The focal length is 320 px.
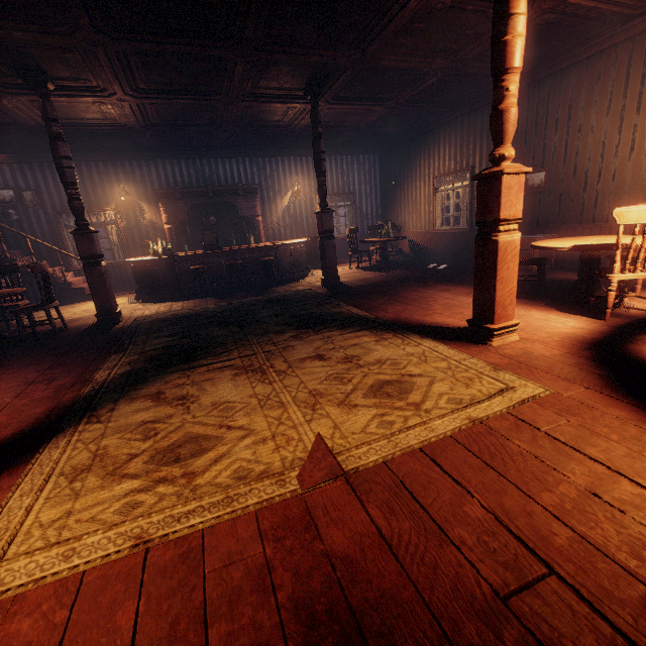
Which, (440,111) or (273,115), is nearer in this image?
(273,115)

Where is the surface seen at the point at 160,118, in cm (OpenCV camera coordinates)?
(-359, -453, 716)

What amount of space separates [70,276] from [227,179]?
554 cm

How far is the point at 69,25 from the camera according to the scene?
393cm

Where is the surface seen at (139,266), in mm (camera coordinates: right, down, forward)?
(-4648, -1421, 8195)

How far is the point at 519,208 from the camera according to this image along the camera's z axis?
3008 millimetres

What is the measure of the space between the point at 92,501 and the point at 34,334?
5.50 meters

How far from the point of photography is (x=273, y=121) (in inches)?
318

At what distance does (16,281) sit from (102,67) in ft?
20.6

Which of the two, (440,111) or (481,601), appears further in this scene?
(440,111)

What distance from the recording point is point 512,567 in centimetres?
124

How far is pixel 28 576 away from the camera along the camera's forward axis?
1.37 m

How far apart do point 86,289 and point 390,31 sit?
922 cm

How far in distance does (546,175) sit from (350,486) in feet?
26.0

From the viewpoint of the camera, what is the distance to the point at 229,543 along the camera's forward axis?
1454 mm

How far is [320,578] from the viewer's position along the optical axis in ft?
4.17

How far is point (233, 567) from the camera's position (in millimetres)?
1347

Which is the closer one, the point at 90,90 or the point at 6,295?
the point at 6,295

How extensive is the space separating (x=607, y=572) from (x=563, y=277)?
613cm

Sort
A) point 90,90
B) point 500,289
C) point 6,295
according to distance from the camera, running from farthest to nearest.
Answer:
point 90,90, point 6,295, point 500,289

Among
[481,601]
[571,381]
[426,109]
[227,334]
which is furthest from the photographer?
[426,109]

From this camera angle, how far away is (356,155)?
39.5 ft

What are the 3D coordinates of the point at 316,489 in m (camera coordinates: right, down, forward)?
(-0.03, 0.88, 1.71)
